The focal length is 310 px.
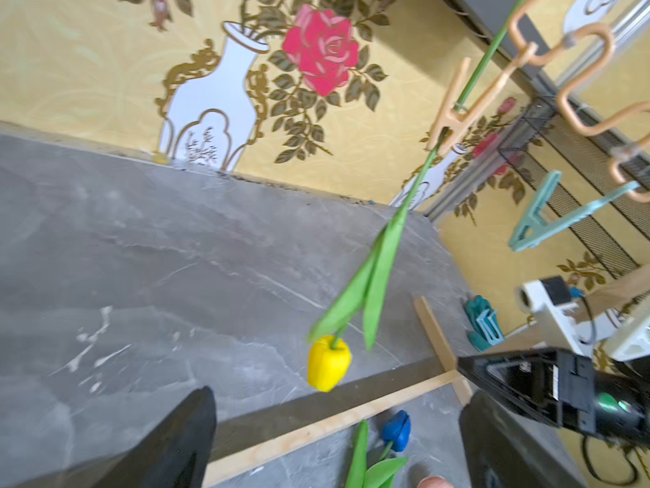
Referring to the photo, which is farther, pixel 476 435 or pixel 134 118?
pixel 134 118

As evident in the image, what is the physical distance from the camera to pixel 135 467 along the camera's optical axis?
65 mm

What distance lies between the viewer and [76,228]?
34.1 centimetres

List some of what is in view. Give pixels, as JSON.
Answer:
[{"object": "peach pin", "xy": [453, 123]}]

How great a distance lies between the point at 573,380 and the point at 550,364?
1.8cm

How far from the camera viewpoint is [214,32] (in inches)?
15.08

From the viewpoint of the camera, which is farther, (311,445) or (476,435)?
(311,445)

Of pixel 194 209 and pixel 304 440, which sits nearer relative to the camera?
pixel 304 440

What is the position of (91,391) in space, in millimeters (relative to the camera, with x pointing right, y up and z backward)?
(-201, -119, -273)

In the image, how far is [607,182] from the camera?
1.927 ft

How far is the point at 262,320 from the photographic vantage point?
0.399 m

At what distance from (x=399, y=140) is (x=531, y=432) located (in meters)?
0.585

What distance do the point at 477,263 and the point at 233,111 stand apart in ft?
2.282

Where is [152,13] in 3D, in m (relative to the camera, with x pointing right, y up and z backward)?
(-0.199, 0.249, -0.349)

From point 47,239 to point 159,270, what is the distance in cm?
10.6

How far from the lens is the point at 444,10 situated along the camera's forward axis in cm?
46.1

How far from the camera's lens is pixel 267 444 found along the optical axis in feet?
0.916

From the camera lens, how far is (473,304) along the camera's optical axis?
67.4 cm
